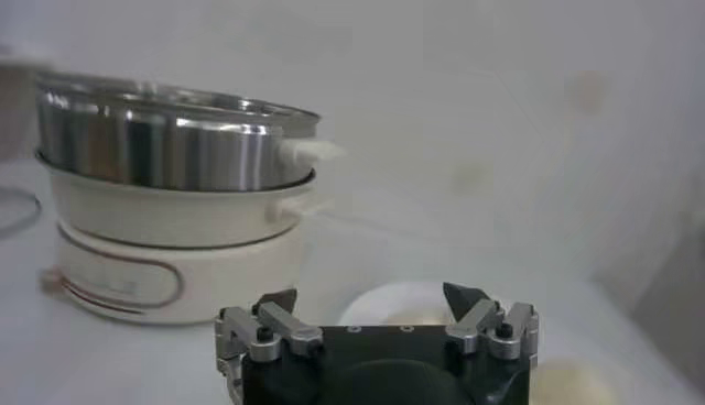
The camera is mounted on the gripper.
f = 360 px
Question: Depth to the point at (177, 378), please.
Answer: approx. 29.9 cm

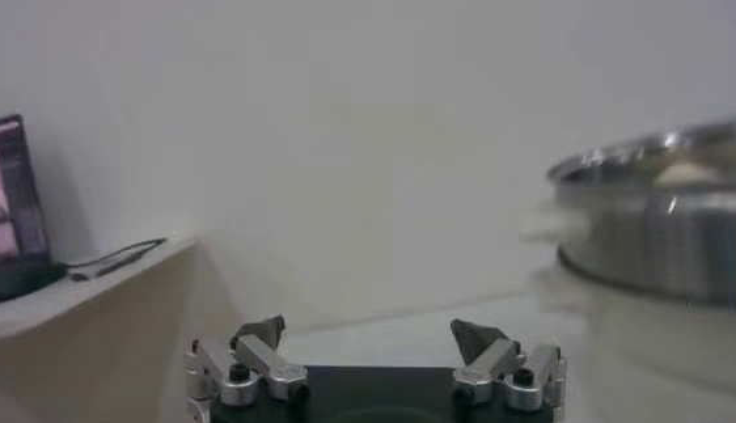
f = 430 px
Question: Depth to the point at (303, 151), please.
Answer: approx. 68.2 cm

